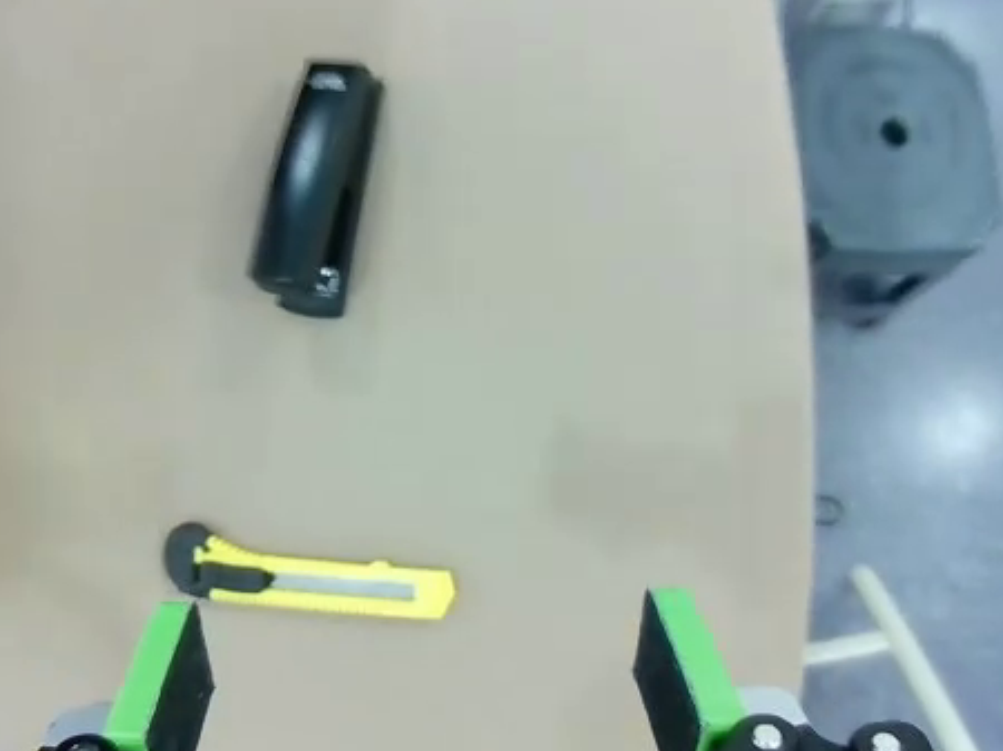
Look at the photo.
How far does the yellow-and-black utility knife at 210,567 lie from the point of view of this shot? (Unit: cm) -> 38.3 centimeters or so.
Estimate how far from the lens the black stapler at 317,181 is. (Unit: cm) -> Depth: 33.8 centimeters.
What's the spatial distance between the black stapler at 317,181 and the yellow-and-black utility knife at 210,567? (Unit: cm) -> Roughly 19.2 centimeters in a straight line.
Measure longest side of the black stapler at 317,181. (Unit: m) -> Roughly 0.118 meters.
